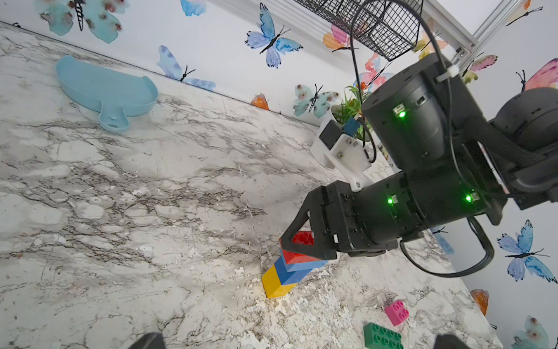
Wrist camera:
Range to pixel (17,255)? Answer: 0.303 m
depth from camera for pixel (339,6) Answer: 0.611 m
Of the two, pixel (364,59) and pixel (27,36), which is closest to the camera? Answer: pixel (27,36)
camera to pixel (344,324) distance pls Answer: 0.428 m
